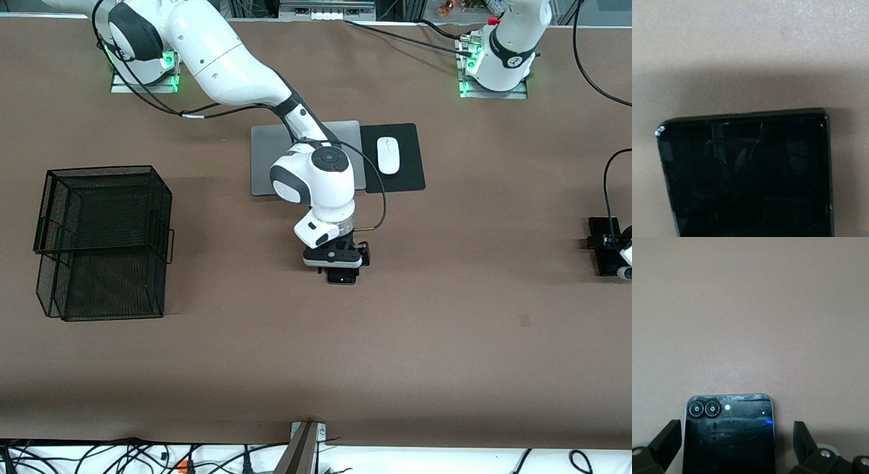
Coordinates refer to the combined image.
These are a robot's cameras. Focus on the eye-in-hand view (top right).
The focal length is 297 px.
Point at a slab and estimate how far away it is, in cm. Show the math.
Pixel: (747, 209)
Opposite edges: (675, 227), (833, 219)
Apparent size = √((833 - 675)² + (227 - 219)²) = 158 px
True size ≈ 6.9 cm
Distance = focal length · true size / apparent size = 297 · 6.9 / 158 = 13.0 cm
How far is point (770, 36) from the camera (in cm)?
11.4
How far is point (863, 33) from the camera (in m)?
0.113
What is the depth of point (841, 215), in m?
0.138
